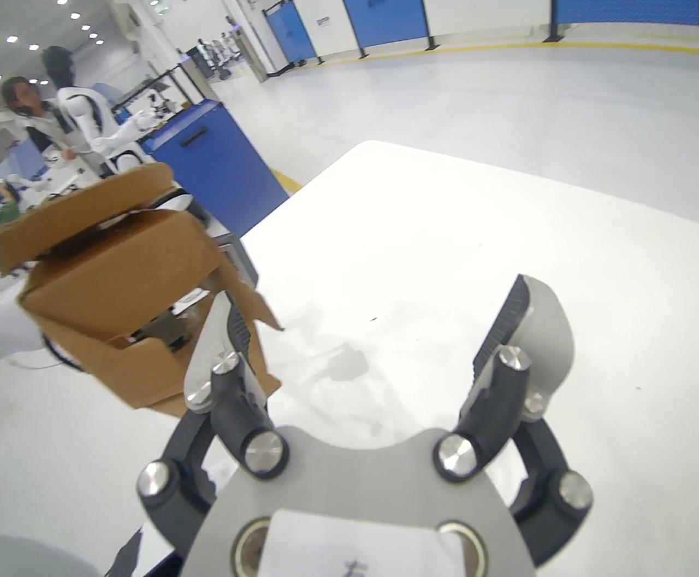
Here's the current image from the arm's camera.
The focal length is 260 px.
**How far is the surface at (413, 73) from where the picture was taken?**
Around 9.2ft.

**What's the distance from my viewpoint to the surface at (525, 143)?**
Estimated at 5.0ft.

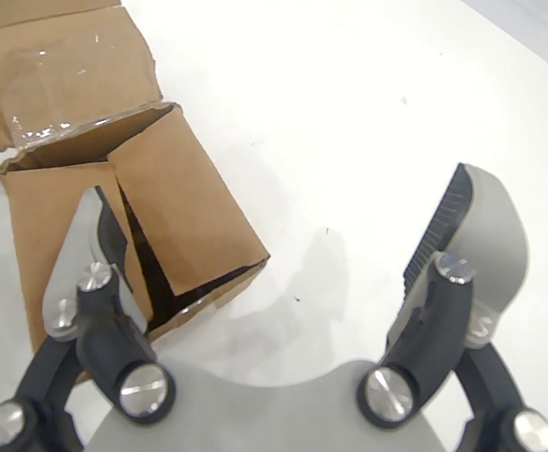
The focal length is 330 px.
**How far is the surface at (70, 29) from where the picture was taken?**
Around 0.4ft.

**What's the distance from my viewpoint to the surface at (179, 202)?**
Estimated at 0.4ft.

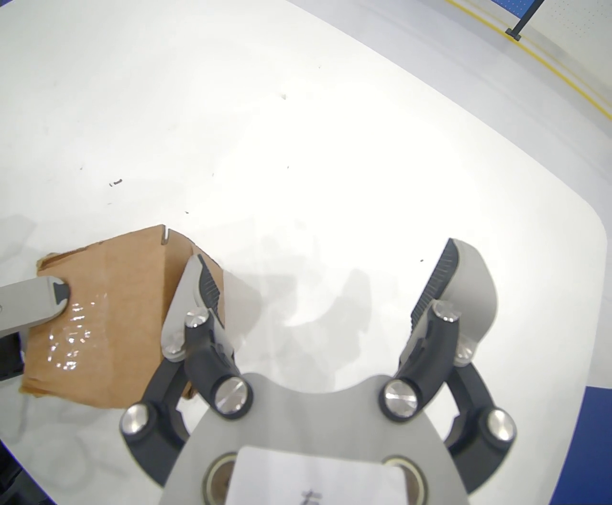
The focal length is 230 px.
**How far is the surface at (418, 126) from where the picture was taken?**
Around 1.0ft.

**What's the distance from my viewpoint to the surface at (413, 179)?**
Estimated at 0.9ft.

